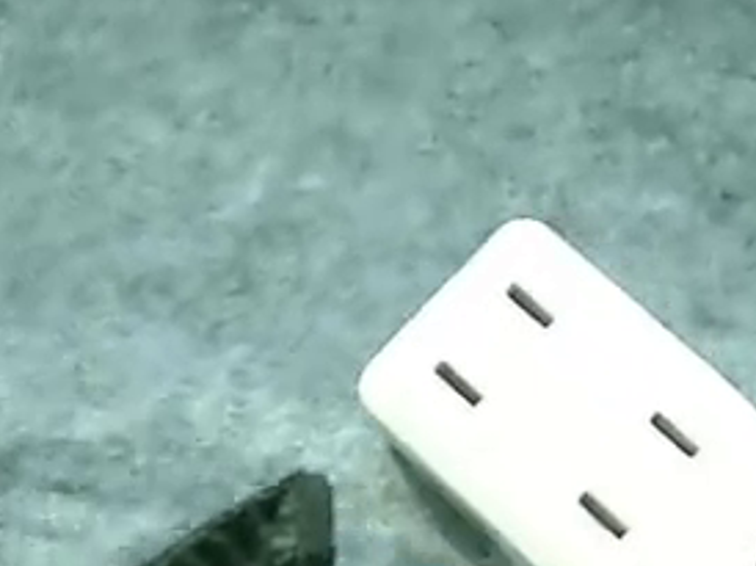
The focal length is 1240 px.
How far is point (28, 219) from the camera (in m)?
0.173
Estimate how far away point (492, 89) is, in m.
0.174
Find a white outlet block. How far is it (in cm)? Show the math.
Location: (591, 445)
Edge pixels: (516, 554), (696, 355)
Size in the image = sqrt((696 - 516)^2 + (554 - 355)^2) = 268 px
Real size: about 3.0 cm
Distance = focal length * real size / size in the image = 1240 * 3.0 / 268 = 13.9 cm
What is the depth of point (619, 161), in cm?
17.0
